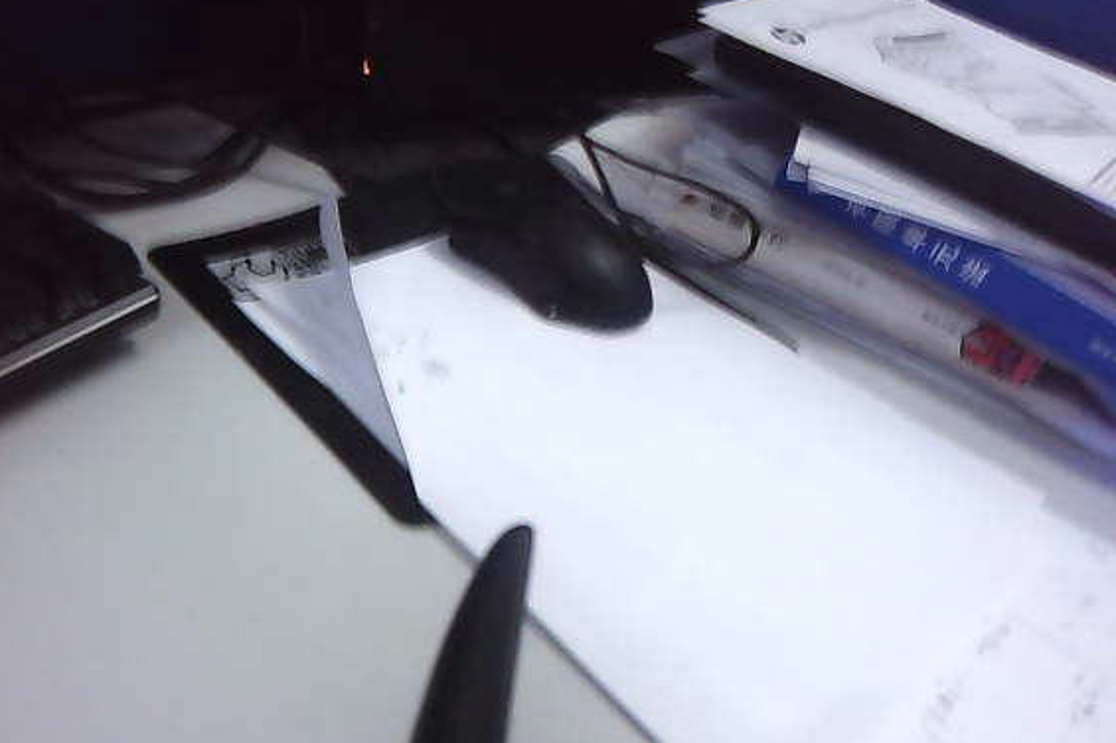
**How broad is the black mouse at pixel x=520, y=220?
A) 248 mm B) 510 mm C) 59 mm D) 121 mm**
C) 59 mm

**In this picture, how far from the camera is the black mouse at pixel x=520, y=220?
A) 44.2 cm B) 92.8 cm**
A) 44.2 cm

